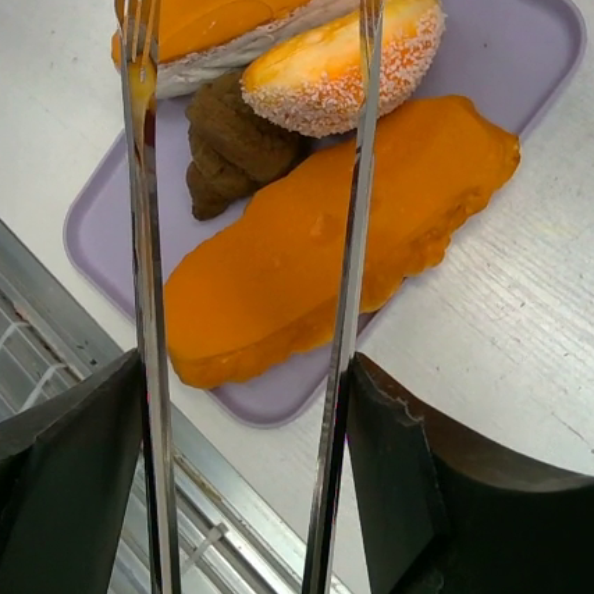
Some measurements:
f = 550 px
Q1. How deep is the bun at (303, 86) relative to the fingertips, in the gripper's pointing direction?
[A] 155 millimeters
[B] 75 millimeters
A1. A

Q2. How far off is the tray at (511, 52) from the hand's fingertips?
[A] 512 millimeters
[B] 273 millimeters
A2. B

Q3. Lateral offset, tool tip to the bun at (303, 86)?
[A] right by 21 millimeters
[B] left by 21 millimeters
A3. A

